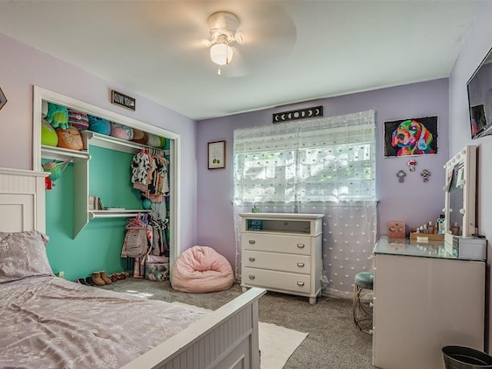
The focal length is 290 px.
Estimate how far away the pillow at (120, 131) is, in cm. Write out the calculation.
Edge pixels: (111, 129), (133, 135)
Physical size ~ 30.1 cm
Size in the image = sqrt((133 - 111)**2 + (135 - 129)**2) = 23 px
Distance = focal length * physical size / size in the image = 290 * 30.1 / 23 = 379.5 cm
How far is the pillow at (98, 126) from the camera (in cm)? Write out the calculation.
Edge pixels: (88, 122), (111, 129)
Physical size ~ 28.6 cm
Size in the image = sqrt((111 - 88)**2 + (129 - 122)**2) = 24 px
Distance = focal length * physical size / size in the image = 290 * 28.6 / 24 = 345.6 cm
